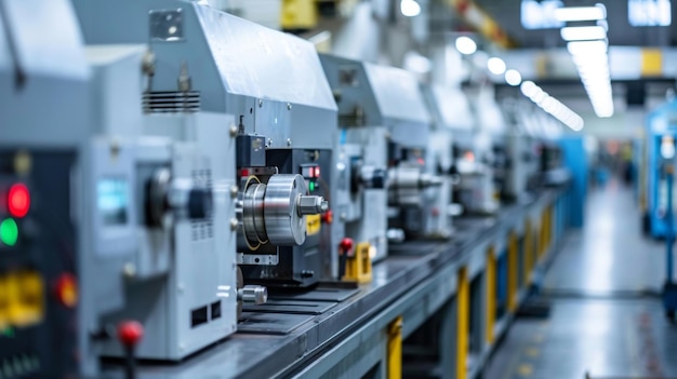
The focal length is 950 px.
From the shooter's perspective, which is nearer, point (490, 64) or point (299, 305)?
point (299, 305)

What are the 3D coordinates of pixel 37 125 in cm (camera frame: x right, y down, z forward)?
(-48, -10, 151)

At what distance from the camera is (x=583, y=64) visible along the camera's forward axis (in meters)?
13.3

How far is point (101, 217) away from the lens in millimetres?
1646

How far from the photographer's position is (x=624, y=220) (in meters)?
18.4

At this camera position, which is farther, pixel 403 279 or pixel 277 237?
pixel 403 279

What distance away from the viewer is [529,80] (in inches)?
586

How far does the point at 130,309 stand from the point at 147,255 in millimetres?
236

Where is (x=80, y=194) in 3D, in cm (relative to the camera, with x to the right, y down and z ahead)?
(-43, 1, 160)

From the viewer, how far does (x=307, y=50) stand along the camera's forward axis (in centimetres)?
348

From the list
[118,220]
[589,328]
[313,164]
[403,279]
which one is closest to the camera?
[118,220]

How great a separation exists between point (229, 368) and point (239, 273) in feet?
1.85

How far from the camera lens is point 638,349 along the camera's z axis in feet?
22.2

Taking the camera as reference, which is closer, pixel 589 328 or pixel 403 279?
pixel 403 279

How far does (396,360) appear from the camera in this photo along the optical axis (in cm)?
360

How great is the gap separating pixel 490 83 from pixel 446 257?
1010 cm

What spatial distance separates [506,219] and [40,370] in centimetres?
591

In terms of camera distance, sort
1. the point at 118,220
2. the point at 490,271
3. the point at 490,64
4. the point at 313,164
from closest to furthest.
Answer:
the point at 118,220
the point at 313,164
the point at 490,271
the point at 490,64

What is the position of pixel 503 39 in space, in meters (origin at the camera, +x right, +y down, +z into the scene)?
(2.41, -2.20, 13.95)

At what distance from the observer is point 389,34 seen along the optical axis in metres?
8.49

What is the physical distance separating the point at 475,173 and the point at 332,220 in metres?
3.02

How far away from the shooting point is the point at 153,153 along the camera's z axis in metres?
1.84

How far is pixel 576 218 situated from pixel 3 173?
15.9 m
